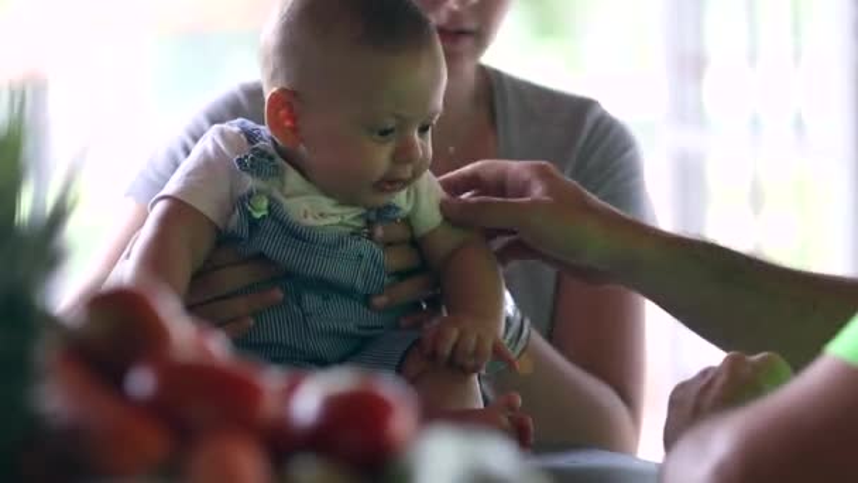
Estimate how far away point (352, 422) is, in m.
1.045
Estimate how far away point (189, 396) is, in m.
1.016
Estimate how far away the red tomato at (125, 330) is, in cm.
110.1
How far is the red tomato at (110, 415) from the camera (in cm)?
97.0
